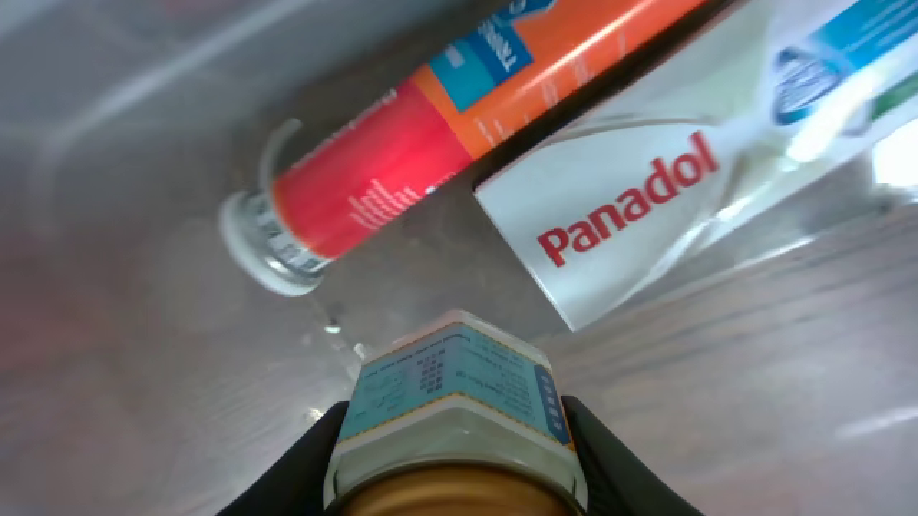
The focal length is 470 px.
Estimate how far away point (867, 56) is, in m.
0.105
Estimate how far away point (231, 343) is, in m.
0.177
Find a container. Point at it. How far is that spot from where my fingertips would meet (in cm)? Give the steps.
Where the fingertips would meet: pixel (455, 423), depth: about 9.5 cm
Container: pixel (453, 427), depth: about 7.0 cm
Ahead = object depth - fingertip depth = 7.0 - 9.5 = -2.5 cm
Right of the fingertips: about 0.0 cm
Down from the fingertips: about -0.8 cm
Total distance = sqrt(ahead^2 + right^2 + down^2) = sqrt((-2.5)^2 + 0.0^2 + (-0.8)^2) = 2.6 cm
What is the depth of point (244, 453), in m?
0.196
